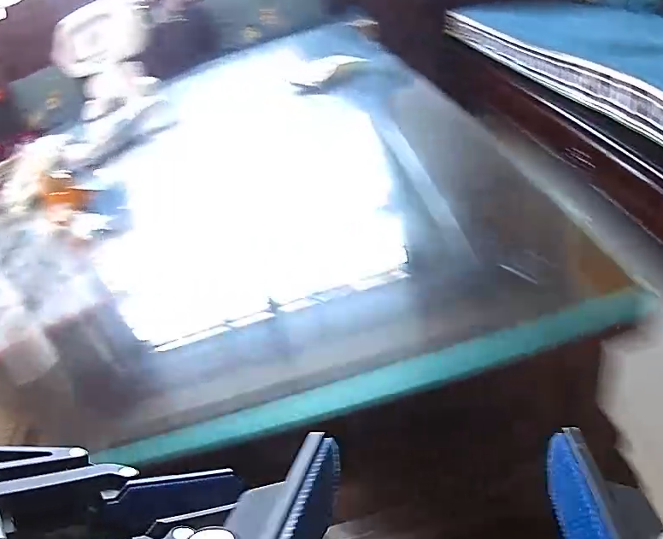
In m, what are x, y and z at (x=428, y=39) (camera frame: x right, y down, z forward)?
(0.324, -0.856, 1.789)

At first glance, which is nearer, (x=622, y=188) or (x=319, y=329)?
(x=319, y=329)

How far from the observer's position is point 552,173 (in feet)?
4.643

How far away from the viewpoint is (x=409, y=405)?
0.249 m

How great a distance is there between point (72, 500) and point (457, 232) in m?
0.276

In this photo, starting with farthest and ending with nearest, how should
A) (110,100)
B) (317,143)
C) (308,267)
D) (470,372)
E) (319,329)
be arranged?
1. (110,100)
2. (317,143)
3. (308,267)
4. (319,329)
5. (470,372)

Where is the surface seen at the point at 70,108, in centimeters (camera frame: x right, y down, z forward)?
(-125.3, -75.7, 216.9)

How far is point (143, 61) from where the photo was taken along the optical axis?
179.1cm

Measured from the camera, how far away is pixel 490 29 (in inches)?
51.62

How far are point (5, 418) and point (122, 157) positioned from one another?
56.3 cm

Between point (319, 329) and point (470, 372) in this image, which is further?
point (319, 329)

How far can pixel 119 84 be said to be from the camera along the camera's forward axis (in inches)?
49.33

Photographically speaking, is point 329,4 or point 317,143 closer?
point 317,143

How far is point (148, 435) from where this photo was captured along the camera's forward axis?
0.268 m

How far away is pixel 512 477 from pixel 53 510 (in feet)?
0.947

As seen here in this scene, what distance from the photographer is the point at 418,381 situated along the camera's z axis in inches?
9.68

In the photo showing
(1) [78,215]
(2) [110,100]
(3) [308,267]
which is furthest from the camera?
(2) [110,100]

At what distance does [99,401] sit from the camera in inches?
11.99

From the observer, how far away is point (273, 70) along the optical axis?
40.53 inches

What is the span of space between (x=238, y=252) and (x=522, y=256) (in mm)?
212

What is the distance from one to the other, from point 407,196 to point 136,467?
0.274m

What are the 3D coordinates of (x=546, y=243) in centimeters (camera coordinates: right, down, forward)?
(13.1, -1.7, 30.3)

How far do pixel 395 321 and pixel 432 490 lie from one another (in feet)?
0.441
